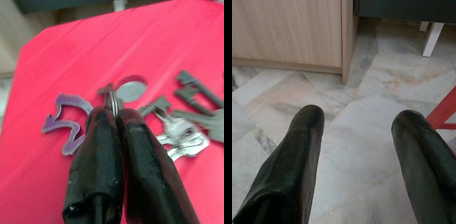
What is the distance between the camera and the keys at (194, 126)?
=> 14.0 cm
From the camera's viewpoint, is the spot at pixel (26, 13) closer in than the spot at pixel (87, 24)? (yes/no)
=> no
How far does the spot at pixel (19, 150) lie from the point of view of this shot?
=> 16.8 cm
